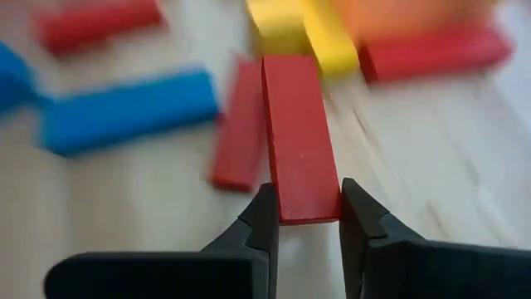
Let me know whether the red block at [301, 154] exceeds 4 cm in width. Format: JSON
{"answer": false}
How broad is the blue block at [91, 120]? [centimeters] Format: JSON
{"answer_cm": 2.9}
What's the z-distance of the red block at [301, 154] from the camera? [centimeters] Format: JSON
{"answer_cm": 10.7}
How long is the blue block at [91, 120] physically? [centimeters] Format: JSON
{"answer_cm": 8.9}
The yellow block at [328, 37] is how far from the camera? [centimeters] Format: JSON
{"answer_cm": 15.9}
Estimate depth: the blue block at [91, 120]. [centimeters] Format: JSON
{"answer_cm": 13.7}
